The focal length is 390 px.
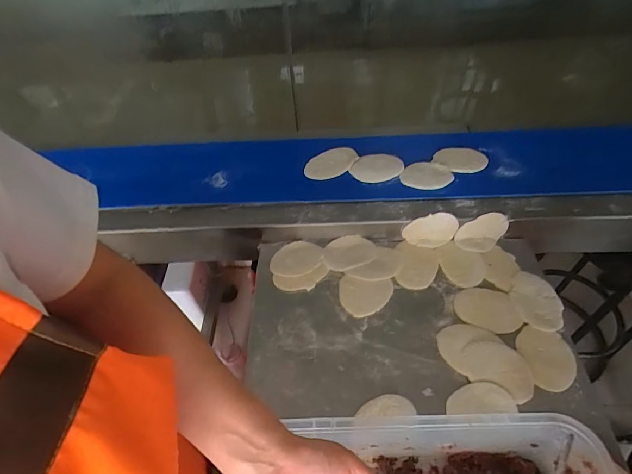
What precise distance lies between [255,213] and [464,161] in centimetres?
40.4

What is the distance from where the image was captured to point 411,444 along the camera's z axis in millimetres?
450

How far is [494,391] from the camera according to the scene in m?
0.527

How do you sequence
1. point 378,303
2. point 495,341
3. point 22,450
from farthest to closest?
point 378,303, point 495,341, point 22,450

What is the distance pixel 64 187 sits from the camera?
0.291 metres

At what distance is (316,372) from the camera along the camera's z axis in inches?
22.33

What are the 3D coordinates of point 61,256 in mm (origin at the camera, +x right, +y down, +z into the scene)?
(-184, 14, 279)

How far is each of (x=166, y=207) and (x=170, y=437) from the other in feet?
1.765

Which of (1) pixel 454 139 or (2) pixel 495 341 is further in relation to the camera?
(1) pixel 454 139

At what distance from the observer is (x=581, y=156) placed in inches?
27.73

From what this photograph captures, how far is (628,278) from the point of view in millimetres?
824

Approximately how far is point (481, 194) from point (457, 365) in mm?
308

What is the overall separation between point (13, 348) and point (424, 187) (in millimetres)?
646

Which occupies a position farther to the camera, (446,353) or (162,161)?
(162,161)

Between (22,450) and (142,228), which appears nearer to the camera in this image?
(22,450)

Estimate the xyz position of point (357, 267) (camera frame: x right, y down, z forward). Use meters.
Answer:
(0.072, 0.051, 0.662)

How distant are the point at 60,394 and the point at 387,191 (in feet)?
1.996

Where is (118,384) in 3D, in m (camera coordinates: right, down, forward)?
(-0.113, 0.084, 0.221)

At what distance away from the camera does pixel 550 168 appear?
0.708 meters

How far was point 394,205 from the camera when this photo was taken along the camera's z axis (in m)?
0.699

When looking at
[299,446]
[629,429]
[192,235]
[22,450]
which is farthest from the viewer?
[629,429]

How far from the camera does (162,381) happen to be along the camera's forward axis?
25.3cm

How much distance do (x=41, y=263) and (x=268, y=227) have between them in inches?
16.96
